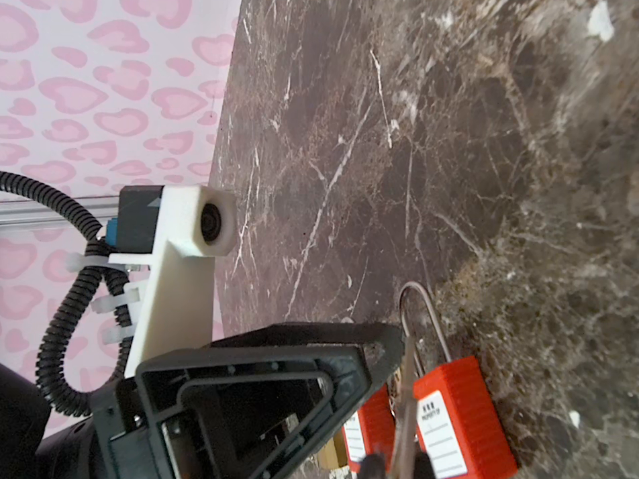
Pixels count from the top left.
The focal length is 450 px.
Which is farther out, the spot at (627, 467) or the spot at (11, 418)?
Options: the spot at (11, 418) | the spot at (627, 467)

the spot at (11, 418)

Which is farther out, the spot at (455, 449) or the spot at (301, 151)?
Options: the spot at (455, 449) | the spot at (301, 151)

the spot at (301, 151)

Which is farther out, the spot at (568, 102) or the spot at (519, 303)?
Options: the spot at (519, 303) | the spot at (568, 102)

the spot at (519, 303)

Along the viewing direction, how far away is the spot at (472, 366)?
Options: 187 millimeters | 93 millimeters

187 millimeters

